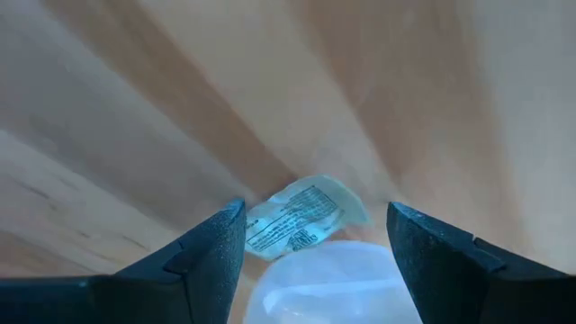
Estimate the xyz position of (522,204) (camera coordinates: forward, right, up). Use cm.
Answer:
(11.3, 8.9, -1.6)

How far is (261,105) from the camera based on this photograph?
0.263 ft

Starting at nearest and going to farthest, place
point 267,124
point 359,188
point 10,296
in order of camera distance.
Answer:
point 10,296
point 267,124
point 359,188

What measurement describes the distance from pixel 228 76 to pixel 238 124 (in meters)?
0.015

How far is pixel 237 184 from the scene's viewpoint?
103 millimetres

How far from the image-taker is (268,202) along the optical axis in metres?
0.109

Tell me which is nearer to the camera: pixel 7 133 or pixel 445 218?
pixel 7 133

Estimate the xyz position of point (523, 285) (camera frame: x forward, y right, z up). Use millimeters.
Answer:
(51, 41, -22)

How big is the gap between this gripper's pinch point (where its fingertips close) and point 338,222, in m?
0.013

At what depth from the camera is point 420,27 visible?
6.6cm

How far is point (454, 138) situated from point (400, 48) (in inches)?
1.45

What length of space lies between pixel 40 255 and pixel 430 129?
0.575 feet

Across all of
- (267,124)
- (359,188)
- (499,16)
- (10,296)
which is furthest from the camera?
(359,188)

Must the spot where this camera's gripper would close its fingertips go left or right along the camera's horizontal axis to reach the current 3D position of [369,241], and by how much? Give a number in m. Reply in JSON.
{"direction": "right", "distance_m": 0.023}

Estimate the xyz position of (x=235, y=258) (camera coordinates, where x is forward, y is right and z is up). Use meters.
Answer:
(0.091, -0.018, -0.030)

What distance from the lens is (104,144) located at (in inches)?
3.52

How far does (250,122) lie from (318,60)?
0.026m

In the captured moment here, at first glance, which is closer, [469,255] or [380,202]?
[469,255]

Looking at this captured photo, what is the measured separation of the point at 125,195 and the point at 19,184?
35mm

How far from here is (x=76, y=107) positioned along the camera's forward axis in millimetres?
80

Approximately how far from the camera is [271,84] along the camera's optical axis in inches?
2.98

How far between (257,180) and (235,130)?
0.022 meters

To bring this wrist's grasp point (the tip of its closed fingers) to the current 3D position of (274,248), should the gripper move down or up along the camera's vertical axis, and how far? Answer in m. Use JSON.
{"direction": "down", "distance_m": 0.019}

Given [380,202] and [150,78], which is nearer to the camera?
[150,78]

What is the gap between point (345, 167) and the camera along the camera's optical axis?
0.098 meters

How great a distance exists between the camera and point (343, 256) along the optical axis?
0.131 metres

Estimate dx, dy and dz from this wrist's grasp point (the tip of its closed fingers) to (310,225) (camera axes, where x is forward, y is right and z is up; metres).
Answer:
(0.008, -0.004, -0.007)
